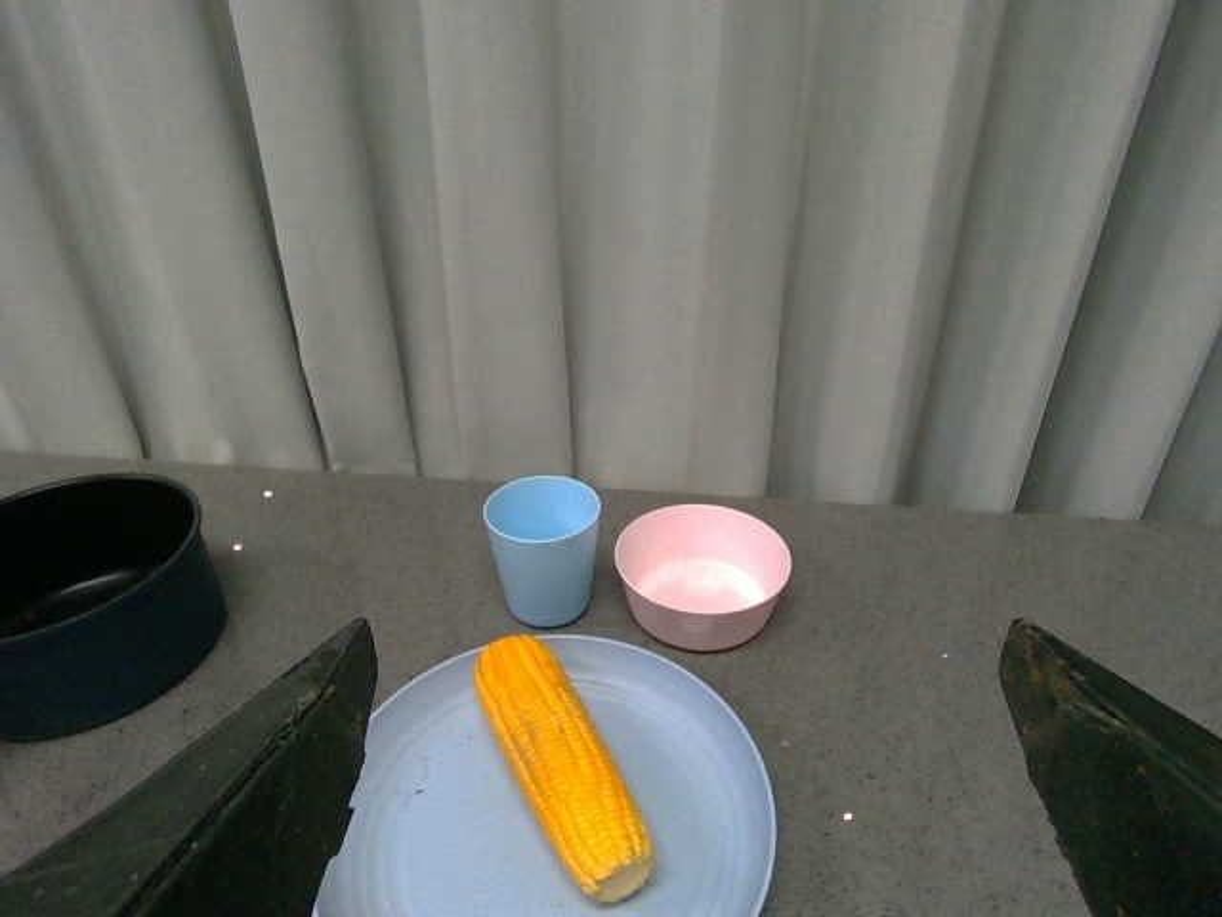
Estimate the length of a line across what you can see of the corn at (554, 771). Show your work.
True size ≈ 4.7 cm
Opposite edges: (521, 789), (606, 745)
Size in pixels = √((606 - 521)² + (789 - 745)²) = 96 px
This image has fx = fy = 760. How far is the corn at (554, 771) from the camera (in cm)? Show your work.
Distance = focal length · true size / size in pixels = 760 · 4.7 / 96 = 37.2 cm
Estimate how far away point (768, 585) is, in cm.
53.2
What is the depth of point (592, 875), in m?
0.331
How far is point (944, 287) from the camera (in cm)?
59.8
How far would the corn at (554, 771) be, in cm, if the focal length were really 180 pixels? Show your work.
Distance = focal length · true size / size in pixels = 180 · 4.7 / 96 = 8.8 cm
